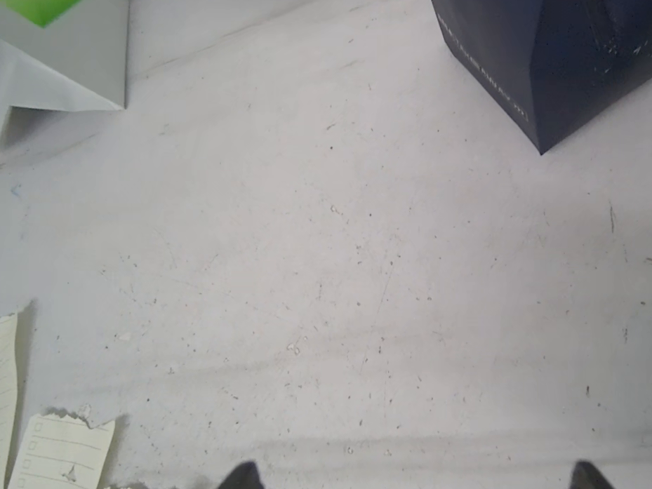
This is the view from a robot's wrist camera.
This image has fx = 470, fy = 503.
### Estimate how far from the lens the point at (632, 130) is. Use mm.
238 millimeters

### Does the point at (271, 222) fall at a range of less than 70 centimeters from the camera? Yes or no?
yes

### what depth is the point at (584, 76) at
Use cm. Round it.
21 centimeters

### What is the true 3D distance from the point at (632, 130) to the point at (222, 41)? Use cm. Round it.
33 centimeters

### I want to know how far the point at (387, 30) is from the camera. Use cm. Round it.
34 centimeters

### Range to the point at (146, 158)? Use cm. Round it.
40 centimeters

